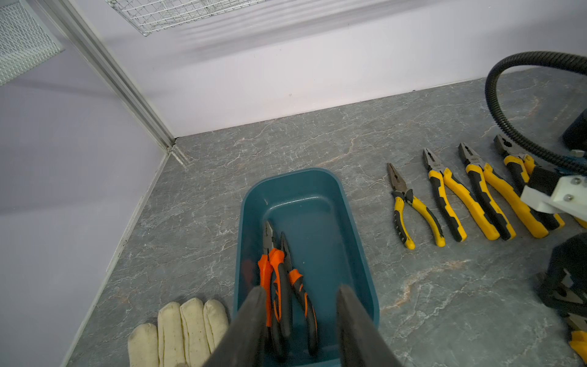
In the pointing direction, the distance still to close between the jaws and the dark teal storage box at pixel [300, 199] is 27.4 centimetres.
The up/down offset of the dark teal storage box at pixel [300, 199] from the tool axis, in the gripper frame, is 12.0 centimetres down.
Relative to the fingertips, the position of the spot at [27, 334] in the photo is lower.
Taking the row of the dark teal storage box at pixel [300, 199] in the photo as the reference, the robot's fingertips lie below it.
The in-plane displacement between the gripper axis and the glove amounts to 16.0 centimetres left and 22.3 centimetres down.
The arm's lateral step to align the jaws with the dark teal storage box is 0.9 centimetres right.
